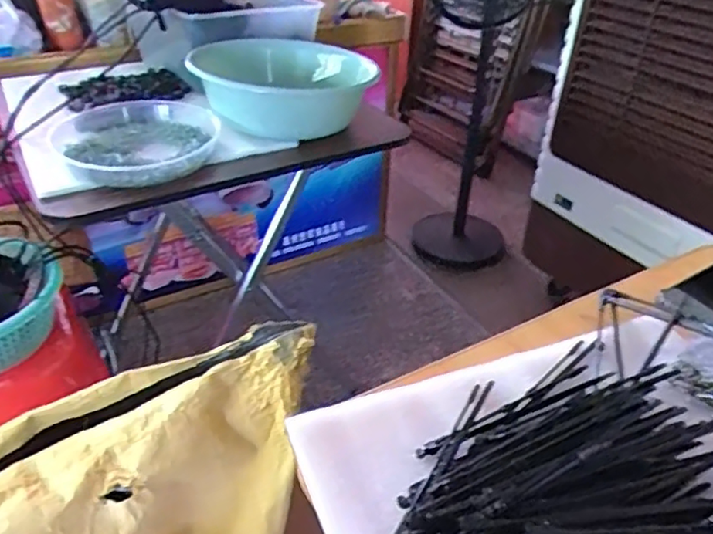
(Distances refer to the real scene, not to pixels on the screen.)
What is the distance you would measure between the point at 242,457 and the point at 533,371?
1.036 ft

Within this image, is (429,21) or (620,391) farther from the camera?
(429,21)

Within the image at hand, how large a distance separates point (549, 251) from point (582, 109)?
374 millimetres

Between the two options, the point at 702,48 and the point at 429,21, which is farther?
the point at 429,21

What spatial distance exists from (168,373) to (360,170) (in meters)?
1.177

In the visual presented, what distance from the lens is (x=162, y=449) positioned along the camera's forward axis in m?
0.594

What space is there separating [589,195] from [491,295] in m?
0.554

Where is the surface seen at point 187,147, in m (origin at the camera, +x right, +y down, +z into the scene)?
(-0.252, -0.179, 0.885)

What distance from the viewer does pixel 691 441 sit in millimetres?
420

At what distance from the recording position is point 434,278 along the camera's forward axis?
75.45 inches

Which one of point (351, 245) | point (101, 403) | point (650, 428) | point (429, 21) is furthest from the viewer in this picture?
point (429, 21)

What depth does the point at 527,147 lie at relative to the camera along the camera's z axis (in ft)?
8.173

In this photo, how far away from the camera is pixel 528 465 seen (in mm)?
391

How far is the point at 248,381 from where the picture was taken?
63.0 cm

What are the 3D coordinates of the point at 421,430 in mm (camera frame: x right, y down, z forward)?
(49, 123, 448)

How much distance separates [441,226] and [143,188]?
1.248 meters

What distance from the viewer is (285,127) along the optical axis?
0.918 metres

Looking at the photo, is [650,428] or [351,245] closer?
[650,428]

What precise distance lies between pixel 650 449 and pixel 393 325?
126.6 cm

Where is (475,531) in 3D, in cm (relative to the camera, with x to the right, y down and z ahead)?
(7.0, 15.7, 35.2)

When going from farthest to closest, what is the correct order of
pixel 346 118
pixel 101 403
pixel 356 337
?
pixel 356 337 → pixel 346 118 → pixel 101 403

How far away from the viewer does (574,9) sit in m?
1.320

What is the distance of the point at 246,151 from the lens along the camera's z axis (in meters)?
0.911
